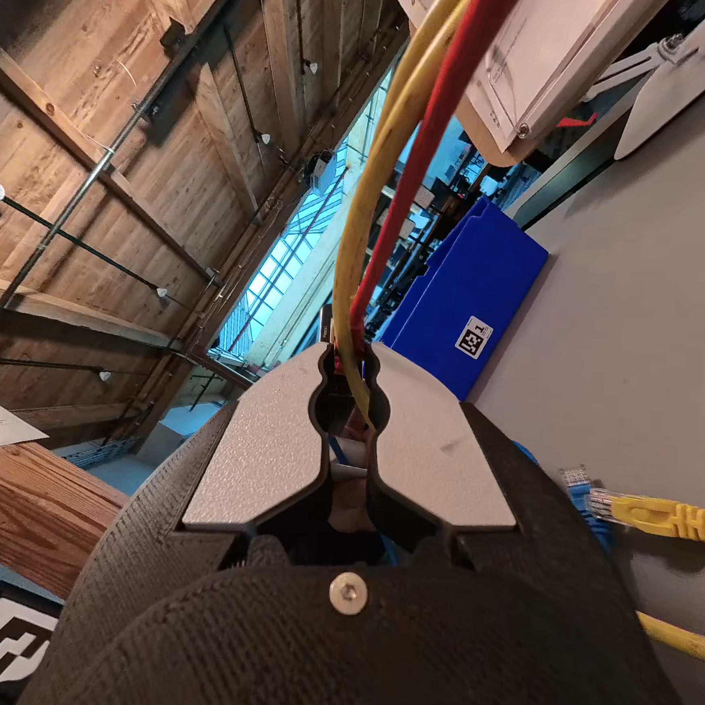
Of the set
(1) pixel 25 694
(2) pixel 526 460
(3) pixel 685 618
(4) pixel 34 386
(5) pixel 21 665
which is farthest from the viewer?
(4) pixel 34 386

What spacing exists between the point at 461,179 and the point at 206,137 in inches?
140.94

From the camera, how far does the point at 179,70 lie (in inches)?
101.03

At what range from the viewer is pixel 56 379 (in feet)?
11.89

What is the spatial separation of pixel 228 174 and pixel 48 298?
8.973 feet

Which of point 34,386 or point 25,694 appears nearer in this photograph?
point 25,694

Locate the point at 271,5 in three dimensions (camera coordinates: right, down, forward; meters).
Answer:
(-0.830, -3.514, 3.486)

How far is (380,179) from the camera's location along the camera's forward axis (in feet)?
0.26

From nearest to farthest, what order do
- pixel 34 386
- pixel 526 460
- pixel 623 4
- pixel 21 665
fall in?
pixel 526 460 → pixel 623 4 → pixel 21 665 → pixel 34 386

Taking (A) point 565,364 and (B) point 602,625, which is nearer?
(B) point 602,625

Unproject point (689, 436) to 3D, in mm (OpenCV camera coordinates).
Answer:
(143, 36, 139)

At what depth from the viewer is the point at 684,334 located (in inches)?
6.66

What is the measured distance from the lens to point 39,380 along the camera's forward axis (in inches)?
134.04

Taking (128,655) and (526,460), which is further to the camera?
(526,460)

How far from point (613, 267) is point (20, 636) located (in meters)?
1.02

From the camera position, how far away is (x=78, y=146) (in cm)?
235.6

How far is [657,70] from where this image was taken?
0.40 m

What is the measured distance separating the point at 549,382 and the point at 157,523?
0.865 feet

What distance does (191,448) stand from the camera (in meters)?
0.08

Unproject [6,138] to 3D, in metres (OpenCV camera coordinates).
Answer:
(-2.249, -1.379, 2.161)

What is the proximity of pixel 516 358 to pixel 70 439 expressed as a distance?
556.6 cm

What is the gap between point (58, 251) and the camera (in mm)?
2887

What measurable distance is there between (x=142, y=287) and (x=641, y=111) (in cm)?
480.7
